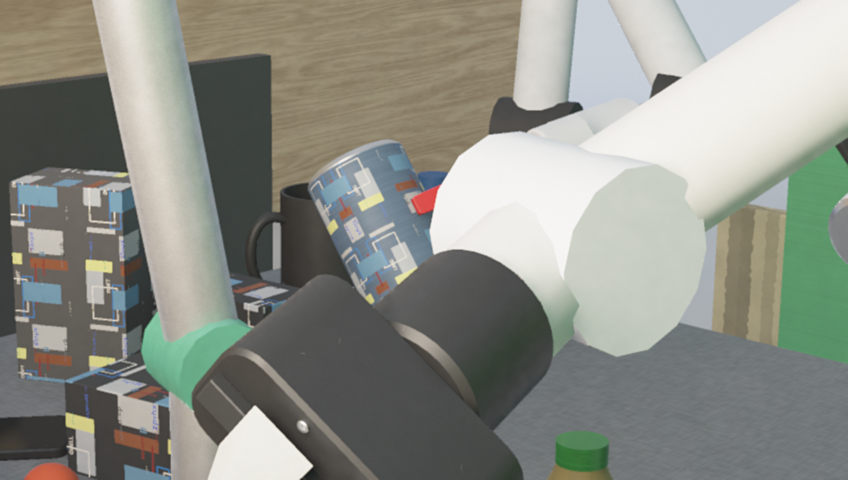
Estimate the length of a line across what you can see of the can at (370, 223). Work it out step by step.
Actual size ≈ 6.2 cm
Endpoints: (333, 242), (411, 204)
Size in pixels = √((411 − 333)² + (242 − 204)²) = 87 px
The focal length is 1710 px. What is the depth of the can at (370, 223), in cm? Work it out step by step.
Distance from the camera = focal length × actual size ÷ size in pixels = 1710 × 6.2 ÷ 87 = 121.9 cm
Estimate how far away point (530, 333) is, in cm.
66.9
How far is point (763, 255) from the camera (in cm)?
395.3
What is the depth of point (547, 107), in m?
1.478
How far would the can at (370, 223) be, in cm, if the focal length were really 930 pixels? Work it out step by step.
Distance from the camera = focal length × actual size ÷ size in pixels = 930 × 6.2 ÷ 87 = 66.3 cm
